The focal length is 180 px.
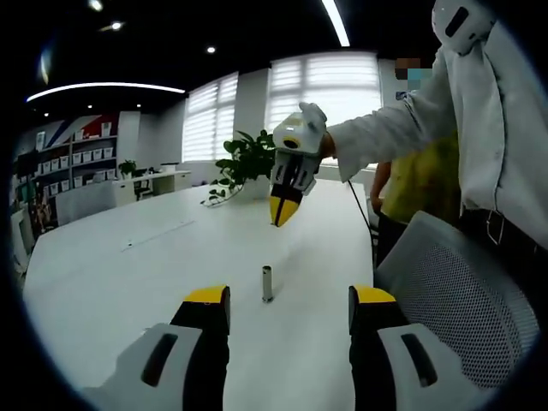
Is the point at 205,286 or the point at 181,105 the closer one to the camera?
the point at 205,286

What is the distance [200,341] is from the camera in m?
0.050

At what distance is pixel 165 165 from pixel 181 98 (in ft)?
6.180

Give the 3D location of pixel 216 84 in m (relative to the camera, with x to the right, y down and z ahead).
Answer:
(-1.463, -2.573, 2.888)

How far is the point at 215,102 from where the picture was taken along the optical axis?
117.43 inches

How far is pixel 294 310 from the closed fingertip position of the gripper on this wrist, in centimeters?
15.9

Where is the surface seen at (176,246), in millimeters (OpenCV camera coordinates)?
(-284, 97, 399)

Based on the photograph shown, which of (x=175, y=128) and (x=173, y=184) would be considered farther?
(x=175, y=128)

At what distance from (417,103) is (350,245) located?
15.12 inches

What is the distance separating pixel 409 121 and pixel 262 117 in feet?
8.858

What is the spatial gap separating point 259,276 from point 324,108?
249.0 cm

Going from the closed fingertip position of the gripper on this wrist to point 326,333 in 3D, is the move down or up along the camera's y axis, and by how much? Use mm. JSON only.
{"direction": "down", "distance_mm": 110}

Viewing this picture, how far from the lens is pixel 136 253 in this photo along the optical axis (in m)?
0.332

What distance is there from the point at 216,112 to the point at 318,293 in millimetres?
3714

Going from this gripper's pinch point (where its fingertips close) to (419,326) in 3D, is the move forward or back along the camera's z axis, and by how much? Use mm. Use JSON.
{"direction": "back", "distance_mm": 67}

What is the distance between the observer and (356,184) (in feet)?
5.869

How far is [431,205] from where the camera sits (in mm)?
501

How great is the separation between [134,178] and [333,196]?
3.093m

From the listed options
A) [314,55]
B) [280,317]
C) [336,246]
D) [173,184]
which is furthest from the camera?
[173,184]

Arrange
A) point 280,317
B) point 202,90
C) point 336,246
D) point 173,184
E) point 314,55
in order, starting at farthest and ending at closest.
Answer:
point 202,90 > point 173,184 > point 314,55 > point 336,246 > point 280,317

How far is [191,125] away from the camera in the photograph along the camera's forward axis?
337.6cm

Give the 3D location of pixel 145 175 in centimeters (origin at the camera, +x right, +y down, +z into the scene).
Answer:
(-252.3, -58.3, 245.6)

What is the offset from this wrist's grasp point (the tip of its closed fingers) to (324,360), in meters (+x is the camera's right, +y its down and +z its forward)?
(0.042, 0.121, 0.040)

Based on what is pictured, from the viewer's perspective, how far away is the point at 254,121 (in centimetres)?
263.6

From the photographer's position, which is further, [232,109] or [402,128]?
[232,109]

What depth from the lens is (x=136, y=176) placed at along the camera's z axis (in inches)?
94.92

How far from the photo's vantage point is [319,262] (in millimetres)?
380
